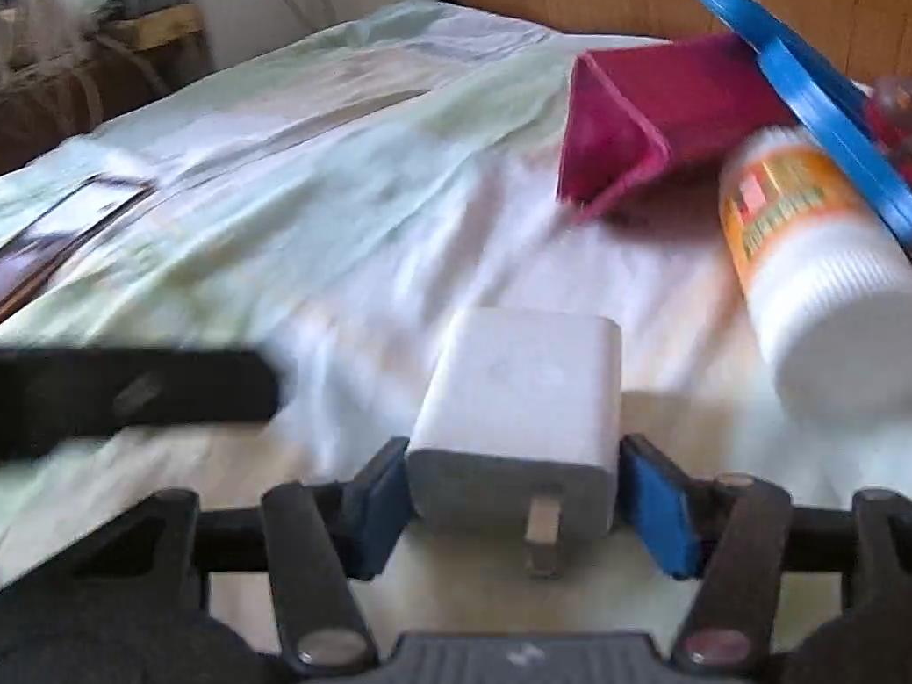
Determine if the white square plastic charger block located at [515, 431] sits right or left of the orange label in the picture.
left
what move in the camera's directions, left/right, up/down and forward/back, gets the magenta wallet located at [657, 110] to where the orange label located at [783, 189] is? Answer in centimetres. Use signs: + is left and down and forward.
(-3.4, 3.0, -2.4)
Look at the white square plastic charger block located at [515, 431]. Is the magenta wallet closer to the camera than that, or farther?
farther
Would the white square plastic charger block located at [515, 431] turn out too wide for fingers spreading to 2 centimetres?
Yes.
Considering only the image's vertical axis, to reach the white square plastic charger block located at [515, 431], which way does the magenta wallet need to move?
down
